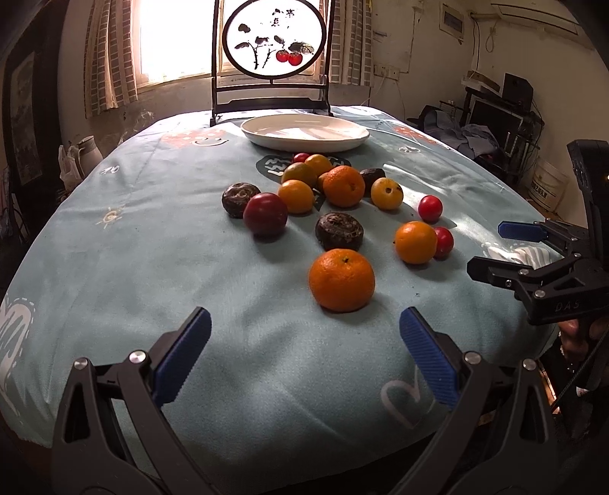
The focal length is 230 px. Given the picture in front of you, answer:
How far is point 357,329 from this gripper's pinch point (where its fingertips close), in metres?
0.036

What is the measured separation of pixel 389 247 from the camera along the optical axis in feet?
0.685

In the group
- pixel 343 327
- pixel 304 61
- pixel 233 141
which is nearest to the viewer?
pixel 343 327

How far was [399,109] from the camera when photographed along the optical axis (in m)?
1.291

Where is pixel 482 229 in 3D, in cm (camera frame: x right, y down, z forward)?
(22.6, -1.6, 23.4)

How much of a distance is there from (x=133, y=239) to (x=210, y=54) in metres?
1.234

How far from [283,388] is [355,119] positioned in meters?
0.721

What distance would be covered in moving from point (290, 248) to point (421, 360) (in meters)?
0.142

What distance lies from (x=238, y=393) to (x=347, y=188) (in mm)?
207

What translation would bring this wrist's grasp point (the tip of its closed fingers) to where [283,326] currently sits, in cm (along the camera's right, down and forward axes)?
(-1.2, 1.7, 0.4)

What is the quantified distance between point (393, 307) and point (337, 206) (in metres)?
0.142

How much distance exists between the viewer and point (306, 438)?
8.2cm

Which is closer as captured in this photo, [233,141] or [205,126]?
[233,141]

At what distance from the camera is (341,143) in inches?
13.83

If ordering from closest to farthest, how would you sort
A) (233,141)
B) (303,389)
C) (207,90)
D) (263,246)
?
(303,389), (263,246), (233,141), (207,90)

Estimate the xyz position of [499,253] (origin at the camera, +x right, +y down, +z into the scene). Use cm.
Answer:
(21.6, 1.3, 19.3)

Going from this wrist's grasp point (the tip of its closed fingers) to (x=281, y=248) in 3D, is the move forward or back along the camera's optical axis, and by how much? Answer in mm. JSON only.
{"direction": "forward", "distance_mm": 71}

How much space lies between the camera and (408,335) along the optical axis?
0.100 meters

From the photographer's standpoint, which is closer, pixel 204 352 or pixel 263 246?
pixel 204 352

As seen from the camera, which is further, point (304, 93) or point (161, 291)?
point (304, 93)

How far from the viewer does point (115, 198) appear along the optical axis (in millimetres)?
254

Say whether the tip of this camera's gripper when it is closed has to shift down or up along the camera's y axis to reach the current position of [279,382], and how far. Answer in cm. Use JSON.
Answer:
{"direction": "down", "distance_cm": 3.7}

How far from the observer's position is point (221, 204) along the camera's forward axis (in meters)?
0.251

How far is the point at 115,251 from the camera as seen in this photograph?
0.584ft

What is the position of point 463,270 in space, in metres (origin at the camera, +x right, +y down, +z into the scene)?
(0.147, 0.027, 0.179)

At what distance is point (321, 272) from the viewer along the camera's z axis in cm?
14.4

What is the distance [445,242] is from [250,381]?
0.196 m
